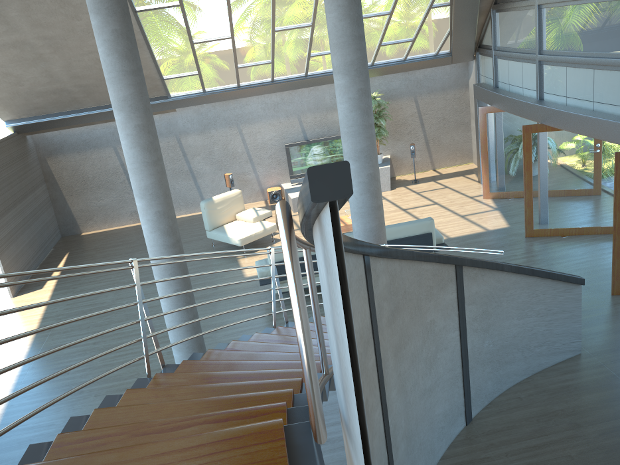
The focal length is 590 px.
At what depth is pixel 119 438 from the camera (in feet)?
7.75

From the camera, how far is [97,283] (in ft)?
36.7

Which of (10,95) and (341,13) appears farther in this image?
(10,95)

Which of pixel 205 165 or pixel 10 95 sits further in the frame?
pixel 205 165

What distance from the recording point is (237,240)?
11337mm

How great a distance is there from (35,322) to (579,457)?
8.42 m

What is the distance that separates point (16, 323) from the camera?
9.98m

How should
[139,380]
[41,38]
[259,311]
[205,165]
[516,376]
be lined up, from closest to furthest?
[139,380]
[516,376]
[259,311]
[41,38]
[205,165]

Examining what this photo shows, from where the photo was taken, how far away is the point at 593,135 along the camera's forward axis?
26.7 feet

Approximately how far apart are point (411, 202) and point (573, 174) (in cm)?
407

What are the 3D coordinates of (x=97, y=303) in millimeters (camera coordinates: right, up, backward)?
(-3709, -1244, -10272)

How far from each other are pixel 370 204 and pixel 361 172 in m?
0.39

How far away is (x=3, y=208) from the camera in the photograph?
1146 cm

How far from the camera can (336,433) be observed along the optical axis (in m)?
6.09

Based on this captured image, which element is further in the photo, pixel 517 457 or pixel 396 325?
pixel 517 457

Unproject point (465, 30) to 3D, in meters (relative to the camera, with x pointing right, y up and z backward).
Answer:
(3.28, 4.26, -12.40)

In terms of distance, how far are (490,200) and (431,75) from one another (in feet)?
13.5

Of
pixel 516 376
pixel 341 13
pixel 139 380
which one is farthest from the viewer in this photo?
pixel 516 376

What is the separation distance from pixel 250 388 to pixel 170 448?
97 cm

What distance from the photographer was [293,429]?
2091 mm

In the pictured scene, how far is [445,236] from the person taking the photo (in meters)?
11.0

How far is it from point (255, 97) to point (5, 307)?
7245mm

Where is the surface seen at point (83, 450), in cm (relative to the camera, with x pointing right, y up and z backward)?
(-89, -86, -232)
